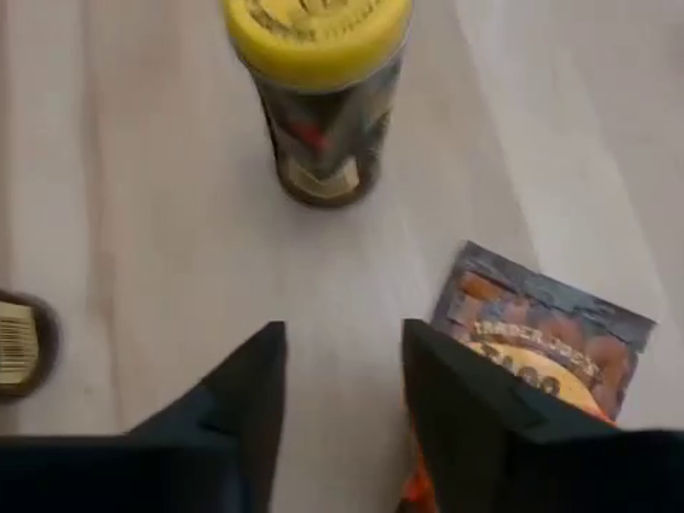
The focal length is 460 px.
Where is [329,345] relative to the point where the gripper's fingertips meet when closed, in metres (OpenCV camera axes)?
(-0.006, 0.019, 0.086)

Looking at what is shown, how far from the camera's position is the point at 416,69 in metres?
0.23

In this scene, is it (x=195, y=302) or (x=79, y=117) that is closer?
(x=195, y=302)

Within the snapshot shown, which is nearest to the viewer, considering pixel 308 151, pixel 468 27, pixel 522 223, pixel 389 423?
pixel 308 151

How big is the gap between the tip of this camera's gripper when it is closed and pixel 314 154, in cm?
7.2

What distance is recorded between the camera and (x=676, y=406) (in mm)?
190

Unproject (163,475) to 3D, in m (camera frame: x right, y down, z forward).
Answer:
(-0.014, 0.017, 0.035)

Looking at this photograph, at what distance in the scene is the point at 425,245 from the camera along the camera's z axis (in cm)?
20.6

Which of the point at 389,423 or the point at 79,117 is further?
the point at 79,117

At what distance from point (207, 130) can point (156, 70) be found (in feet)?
0.15

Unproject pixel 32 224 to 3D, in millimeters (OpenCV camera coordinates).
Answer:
(-150, -16, 208)

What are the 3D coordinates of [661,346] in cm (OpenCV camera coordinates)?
(12.8, 3.6, 19.6)

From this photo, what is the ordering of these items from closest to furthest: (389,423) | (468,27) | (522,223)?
1. (389,423)
2. (522,223)
3. (468,27)

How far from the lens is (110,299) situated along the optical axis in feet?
0.66

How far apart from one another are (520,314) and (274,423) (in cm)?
14.3

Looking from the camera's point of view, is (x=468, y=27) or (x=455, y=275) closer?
(x=455, y=275)

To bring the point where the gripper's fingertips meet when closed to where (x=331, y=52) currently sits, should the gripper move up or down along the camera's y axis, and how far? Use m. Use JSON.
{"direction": "up", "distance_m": 0.067}

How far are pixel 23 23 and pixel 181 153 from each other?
0.415 ft

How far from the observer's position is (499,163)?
8.48 inches

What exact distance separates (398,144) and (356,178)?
0.04 m

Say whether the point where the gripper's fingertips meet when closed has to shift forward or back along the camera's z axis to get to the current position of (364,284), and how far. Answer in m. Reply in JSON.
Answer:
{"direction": "forward", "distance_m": 0.092}

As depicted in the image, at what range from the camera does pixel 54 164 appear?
0.709 ft

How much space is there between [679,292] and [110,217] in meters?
0.25

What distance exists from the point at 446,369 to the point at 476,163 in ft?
0.51

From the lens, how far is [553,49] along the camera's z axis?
230 millimetres

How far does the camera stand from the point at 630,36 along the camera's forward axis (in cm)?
23.1

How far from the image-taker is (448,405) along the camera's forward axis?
80 millimetres
